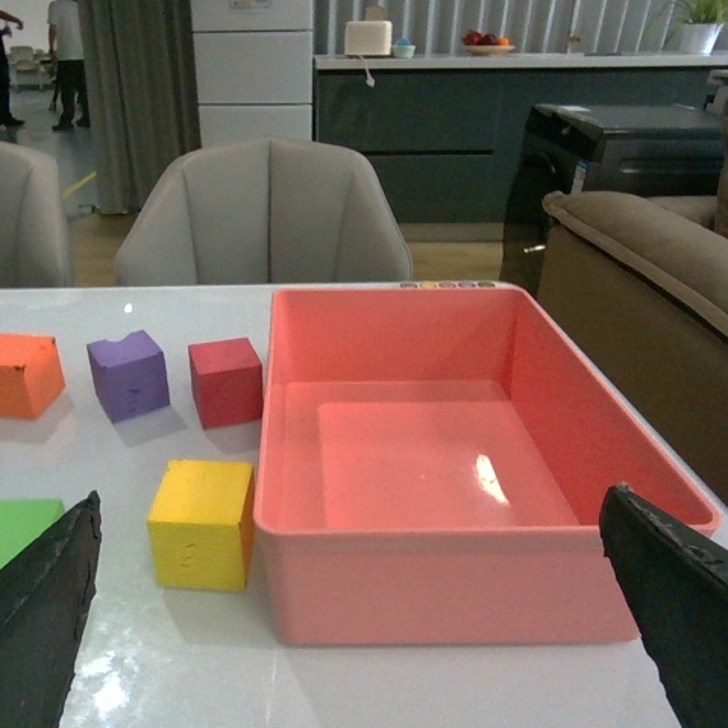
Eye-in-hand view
1. For the pink bin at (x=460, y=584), what's the left/right correction for the gripper, in cm?
right 9.2
2. how far is the pink bin in front of gripper along the direction its pointing
Measure in cm. Leave out the unit.
15.1
3. Tell me the up/down offset of the pink bin relative to the end effector's line of sight in the wrist image. Measure in cm.
down 19.6
